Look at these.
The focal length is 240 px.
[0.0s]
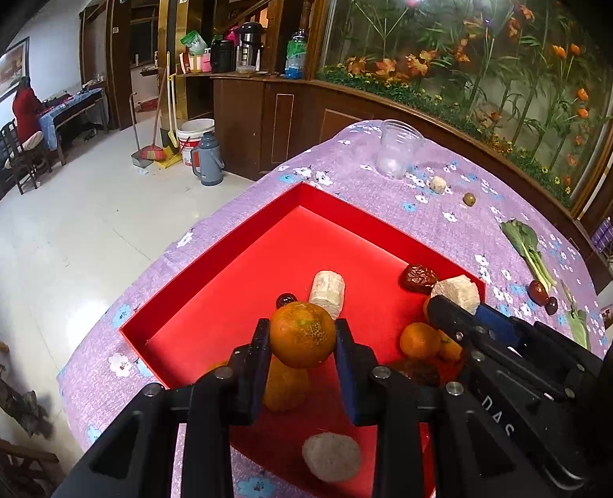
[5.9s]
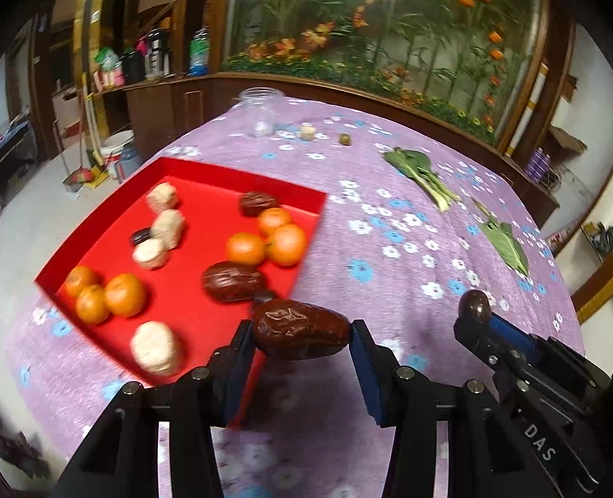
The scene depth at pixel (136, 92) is 102 cm.
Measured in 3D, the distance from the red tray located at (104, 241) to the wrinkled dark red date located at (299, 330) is 25 cm.
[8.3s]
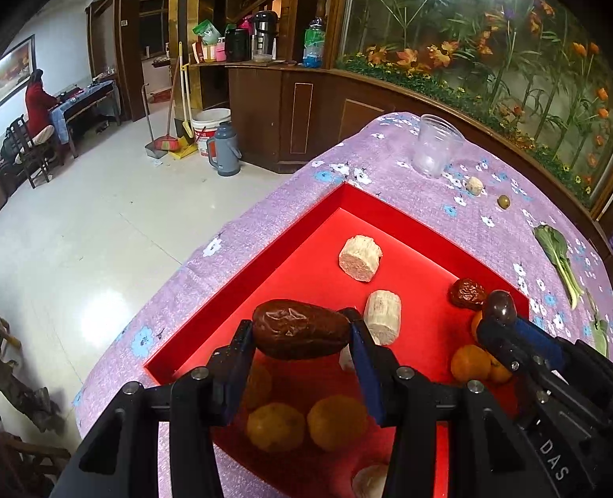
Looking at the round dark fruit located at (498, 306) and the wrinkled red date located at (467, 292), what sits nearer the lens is the round dark fruit.
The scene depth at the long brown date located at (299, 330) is 10 cm.
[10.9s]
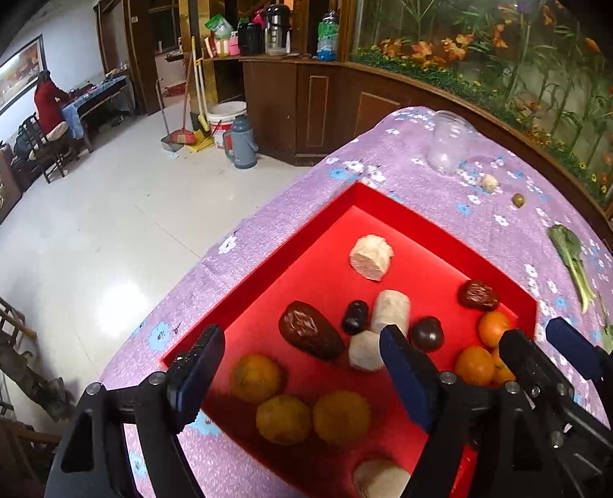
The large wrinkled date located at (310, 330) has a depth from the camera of 15 cm.
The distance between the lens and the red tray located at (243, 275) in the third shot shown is 16 cm.
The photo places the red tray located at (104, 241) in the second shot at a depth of 20 cm.
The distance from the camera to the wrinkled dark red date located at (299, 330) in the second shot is 10 cm.
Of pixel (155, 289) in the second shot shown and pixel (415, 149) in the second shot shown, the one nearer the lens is pixel (155, 289) in the second shot shown.
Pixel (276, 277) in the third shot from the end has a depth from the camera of 21 cm.
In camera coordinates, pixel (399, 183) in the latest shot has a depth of 30 cm.
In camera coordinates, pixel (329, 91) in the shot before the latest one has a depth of 119 cm.
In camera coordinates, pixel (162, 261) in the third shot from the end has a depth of 20 cm.
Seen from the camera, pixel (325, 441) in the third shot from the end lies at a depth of 13 cm.
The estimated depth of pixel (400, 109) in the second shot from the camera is 109 cm.
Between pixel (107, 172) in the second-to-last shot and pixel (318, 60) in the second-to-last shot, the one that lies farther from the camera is pixel (107, 172) in the second-to-last shot.
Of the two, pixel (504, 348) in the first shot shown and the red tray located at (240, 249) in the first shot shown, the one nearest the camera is pixel (504, 348) in the first shot shown.
